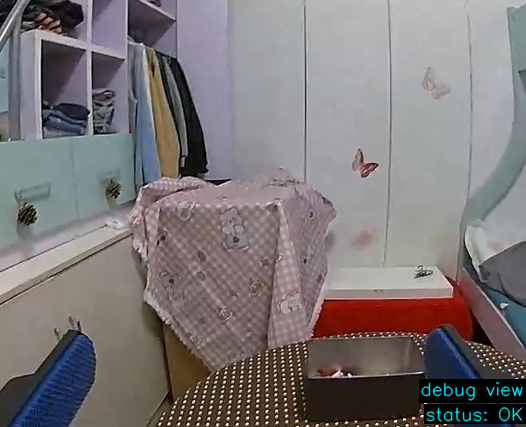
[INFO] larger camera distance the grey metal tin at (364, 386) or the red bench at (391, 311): the red bench
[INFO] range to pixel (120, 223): 4.0 feet
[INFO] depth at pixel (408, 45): 5.6 feet
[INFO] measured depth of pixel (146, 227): 4.1 feet
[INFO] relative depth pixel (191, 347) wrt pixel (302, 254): -0.8 feet
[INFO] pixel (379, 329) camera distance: 5.3 feet
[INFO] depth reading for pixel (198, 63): 5.9 feet
